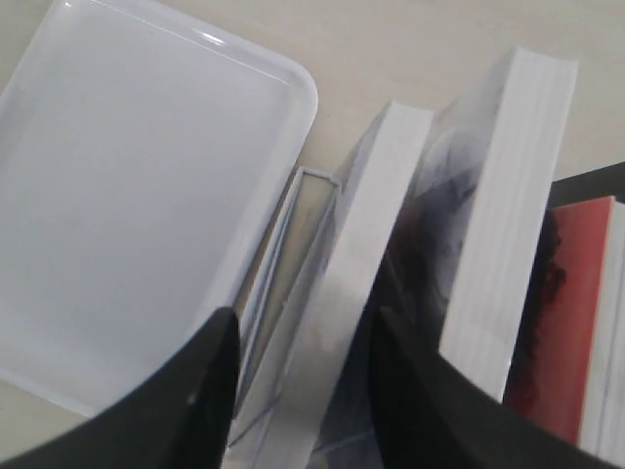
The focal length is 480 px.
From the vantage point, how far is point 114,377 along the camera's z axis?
0.989ft

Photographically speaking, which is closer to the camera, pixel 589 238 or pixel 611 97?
pixel 589 238

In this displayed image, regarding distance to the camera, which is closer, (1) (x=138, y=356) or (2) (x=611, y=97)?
(1) (x=138, y=356)

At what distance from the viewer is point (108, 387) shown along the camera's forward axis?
0.300 m

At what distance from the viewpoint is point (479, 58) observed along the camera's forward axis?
35.4 centimetres

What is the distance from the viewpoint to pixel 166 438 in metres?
0.065

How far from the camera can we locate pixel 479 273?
115 mm

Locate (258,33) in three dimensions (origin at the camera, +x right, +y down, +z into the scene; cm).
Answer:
(-3.8, -12.9, 34.6)

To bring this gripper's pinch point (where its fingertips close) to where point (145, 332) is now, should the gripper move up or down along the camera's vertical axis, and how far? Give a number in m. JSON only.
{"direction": "down", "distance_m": 0.043}

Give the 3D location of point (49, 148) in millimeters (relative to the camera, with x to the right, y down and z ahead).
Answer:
(-174, -44, 323)

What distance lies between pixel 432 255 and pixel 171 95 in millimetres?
256

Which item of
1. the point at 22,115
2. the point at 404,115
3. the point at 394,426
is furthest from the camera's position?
the point at 22,115

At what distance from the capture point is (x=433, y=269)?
0.425 feet

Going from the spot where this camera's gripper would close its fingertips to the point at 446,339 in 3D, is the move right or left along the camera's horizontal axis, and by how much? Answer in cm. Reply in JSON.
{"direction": "right", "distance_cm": 3.2}

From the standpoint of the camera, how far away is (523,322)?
0.477 feet

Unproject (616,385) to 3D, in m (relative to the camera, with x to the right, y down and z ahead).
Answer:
(0.070, 0.039, 0.112)

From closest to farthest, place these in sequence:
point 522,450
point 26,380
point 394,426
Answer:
point 522,450, point 394,426, point 26,380

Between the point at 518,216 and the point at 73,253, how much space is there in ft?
0.928

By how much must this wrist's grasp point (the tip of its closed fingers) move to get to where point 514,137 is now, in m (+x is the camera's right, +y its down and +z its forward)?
(0.051, -0.051, 0.001)

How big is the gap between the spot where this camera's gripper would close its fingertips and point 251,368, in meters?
0.203

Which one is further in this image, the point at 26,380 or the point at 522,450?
the point at 26,380

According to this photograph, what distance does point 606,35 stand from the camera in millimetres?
363

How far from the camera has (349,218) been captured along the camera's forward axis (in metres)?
0.118

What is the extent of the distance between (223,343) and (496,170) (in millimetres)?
77

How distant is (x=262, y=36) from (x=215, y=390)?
30.3 centimetres

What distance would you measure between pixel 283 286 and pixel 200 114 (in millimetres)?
131

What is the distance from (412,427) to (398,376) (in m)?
0.011
